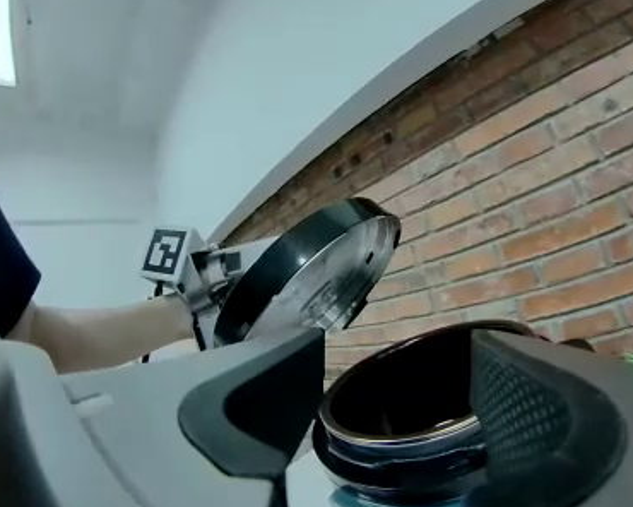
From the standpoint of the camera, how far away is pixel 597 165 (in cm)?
24.1

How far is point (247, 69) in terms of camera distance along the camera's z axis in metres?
0.727

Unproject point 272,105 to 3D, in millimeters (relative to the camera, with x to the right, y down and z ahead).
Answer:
(-140, -402, 667)

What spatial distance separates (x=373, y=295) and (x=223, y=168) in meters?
0.718

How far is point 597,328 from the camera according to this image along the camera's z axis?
0.281 m

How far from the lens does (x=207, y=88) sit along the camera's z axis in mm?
969

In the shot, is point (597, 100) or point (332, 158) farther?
point (332, 158)

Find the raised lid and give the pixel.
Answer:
(305, 271)

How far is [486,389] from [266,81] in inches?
32.56

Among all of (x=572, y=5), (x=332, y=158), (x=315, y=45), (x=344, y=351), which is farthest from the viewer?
(x=344, y=351)

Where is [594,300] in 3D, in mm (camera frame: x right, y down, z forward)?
(454, 108, 282)

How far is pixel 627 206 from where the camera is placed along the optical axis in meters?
0.215

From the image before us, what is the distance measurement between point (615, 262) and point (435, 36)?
50.7cm

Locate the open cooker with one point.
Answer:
(402, 435)

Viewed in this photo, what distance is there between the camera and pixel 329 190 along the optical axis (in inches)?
29.81

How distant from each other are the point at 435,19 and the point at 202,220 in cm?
123.4

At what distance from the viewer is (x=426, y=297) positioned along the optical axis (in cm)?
55.3

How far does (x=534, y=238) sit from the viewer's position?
35.2 centimetres

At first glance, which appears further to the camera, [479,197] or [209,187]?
[209,187]
